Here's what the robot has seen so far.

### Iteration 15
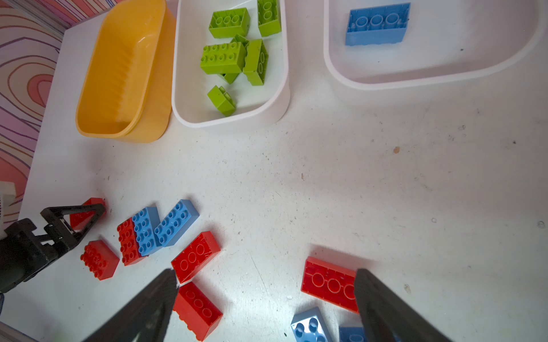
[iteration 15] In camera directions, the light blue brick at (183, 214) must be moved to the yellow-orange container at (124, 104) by 0.170 m to the left, 0.186 m up and 0.116 m forward.

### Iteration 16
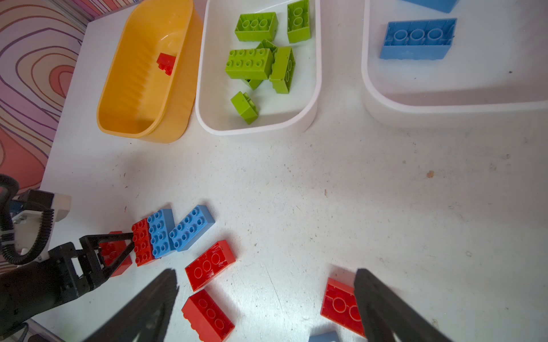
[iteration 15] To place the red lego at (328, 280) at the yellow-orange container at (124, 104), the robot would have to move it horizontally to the left in the image.
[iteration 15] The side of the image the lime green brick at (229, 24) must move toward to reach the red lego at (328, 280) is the right.
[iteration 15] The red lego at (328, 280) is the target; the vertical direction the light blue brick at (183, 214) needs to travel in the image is down.
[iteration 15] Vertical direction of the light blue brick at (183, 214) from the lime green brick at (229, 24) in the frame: down
